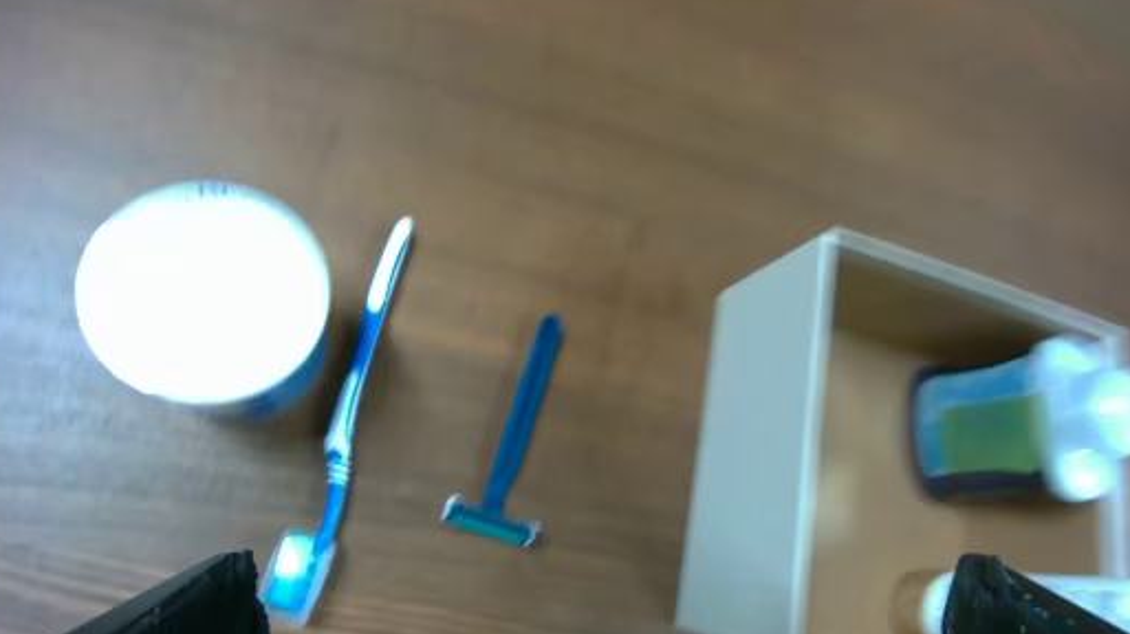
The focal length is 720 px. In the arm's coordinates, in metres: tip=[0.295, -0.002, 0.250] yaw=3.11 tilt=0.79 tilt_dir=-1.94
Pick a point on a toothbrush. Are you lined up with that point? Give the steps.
Toothbrush: pixel (305, 553)
Spot straight below the gripper: (424, 553)
Offset right in the image ~ -0.051 m
Offset up in the image ~ -0.001 m
Image right, in the arm's axes = (cos(yaw), sin(yaw)) = (cos(3.11), sin(3.11)) = (-1.000, 0.032)
Image up, in the arm's axes = (-sin(yaw), cos(yaw)) = (-0.032, -1.000)
Move = offset right * image right + offset up * image up = -0.051 * (-1.000, 0.032) + (-0.001) * (-0.032, -1.000) = (0.051, -0.001) m
Target = tip + move = (0.295, -0.002) + (0.051, -0.001) = (0.346, -0.003) m
Distance to move = sqrt(0.051**2 + (-0.001)**2) = 0.051 m
Lined up (within 0.02 m)? 0.051 >= 0.02, so no
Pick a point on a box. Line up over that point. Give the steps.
Box: pixel (853, 320)
Spot straight below the gripper: (424, 553)
Offset right in the image ~ 0.232 m
Offset up in the image ~ 0.132 m
Image right, in the arm's axes = (cos(yaw), sin(yaw)) = (cos(3.11), sin(3.11)) = (-1.000, 0.032)
Image up, in the arm's axes = (-sin(yaw), cos(yaw)) = (-0.032, -1.000)
Move = offset right * image right + offset up * image up = 0.232 * (-1.000, 0.032) + 0.132 * (-0.032, -1.000) = (-0.236, -0.125) m
Target = tip + move = (0.295, -0.002) + (-0.236, -0.125) = (0.059, -0.127) m
Distance to move = sqrt((-0.236)**2 + (-0.125)**2) = 0.267 m
Lined up to begin with (within 0.02 m)? 0.267 >= 0.02, so no
